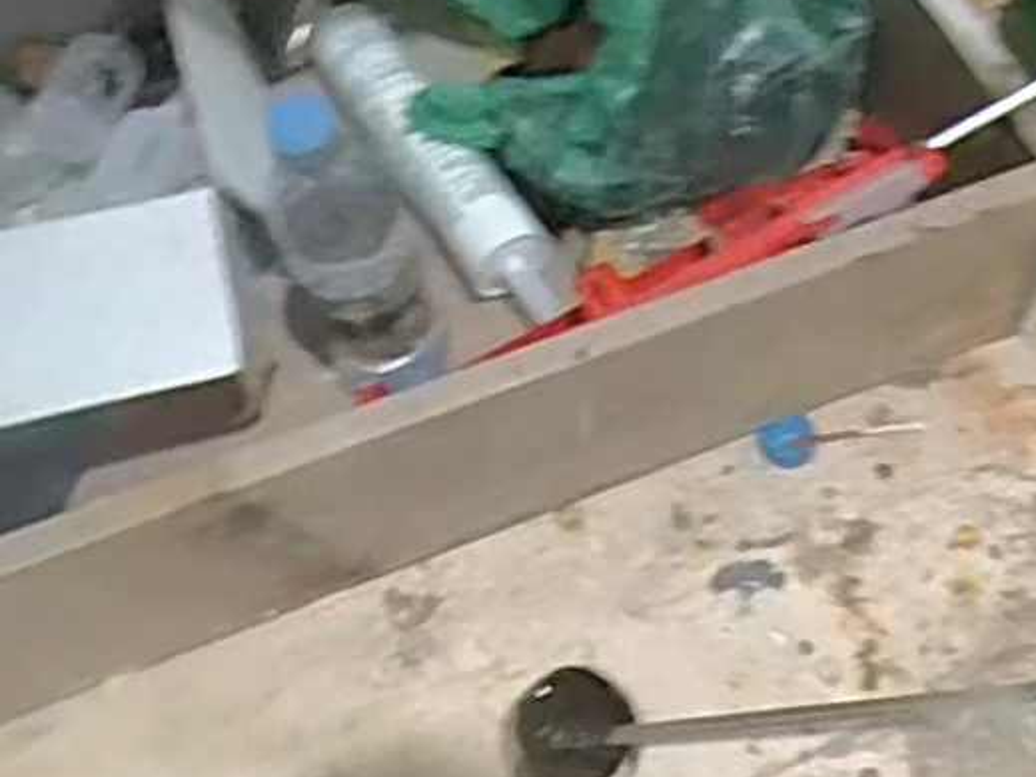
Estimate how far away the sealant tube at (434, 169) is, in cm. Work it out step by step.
Edge pixels: (329, 9), (551, 320)
Real size: about 23.0 cm
Size in the image = sqrt((551 - 329)^2 + (320 - 9)^2) = 382 px
Focal length: about 1260 px
Depth = focal length * real size / size in the image = 1260 * 23.0 / 382 = 75.9 cm
